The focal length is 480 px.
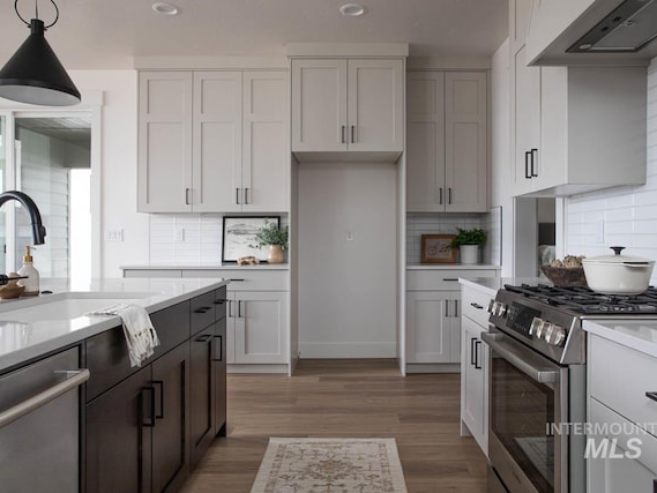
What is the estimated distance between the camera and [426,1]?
3235mm

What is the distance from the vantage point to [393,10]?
11.0 feet

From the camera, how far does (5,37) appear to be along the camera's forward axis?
374cm

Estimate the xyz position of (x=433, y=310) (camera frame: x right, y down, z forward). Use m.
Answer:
(0.86, 0.52, 3.99)

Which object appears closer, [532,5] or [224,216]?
[532,5]

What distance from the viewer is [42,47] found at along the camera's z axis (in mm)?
2013

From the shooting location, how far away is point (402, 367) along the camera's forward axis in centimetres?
399

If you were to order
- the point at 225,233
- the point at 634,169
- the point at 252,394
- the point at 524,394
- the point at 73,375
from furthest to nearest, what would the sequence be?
1. the point at 225,233
2. the point at 252,394
3. the point at 634,169
4. the point at 524,394
5. the point at 73,375

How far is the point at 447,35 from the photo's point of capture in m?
3.75

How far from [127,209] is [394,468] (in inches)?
133

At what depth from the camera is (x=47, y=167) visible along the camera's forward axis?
4.65 metres

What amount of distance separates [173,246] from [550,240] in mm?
3239

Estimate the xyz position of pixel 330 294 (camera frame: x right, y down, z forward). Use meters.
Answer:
(0.02, 0.45, 4.52)

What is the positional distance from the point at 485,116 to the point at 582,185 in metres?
2.26

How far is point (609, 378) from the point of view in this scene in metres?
1.23

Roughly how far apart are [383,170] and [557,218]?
1.97 meters

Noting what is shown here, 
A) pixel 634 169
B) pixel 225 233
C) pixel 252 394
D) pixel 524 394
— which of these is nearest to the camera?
pixel 524 394

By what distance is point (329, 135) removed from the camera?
3935 millimetres

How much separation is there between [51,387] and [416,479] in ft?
5.76

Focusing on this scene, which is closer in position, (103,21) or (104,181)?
(103,21)

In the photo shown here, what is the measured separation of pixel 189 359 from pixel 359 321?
2.60 m

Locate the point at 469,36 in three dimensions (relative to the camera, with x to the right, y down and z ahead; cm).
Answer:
(109, -162, 376)

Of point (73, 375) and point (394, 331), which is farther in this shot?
point (394, 331)
